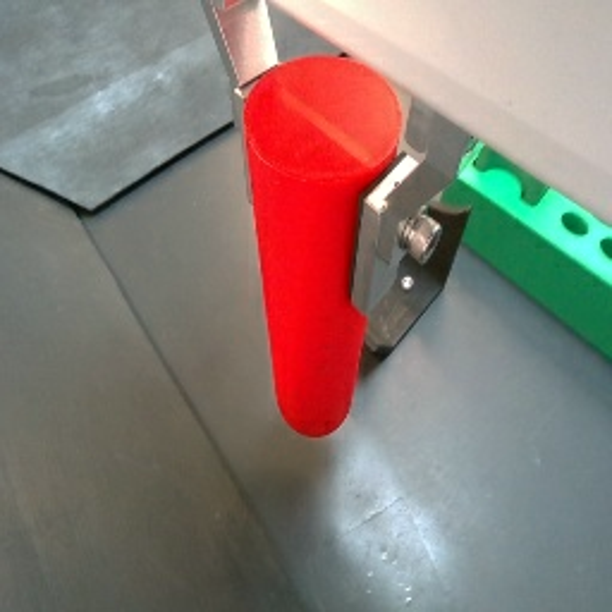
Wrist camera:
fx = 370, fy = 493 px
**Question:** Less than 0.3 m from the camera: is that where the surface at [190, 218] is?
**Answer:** No.

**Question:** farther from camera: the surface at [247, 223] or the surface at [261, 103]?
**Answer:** Of the surface at [247, 223] and the surface at [261, 103], the one with the larger depth is the surface at [247, 223].

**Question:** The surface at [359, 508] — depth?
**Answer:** The camera sees the surface at [359, 508] at a depth of 0.258 m.

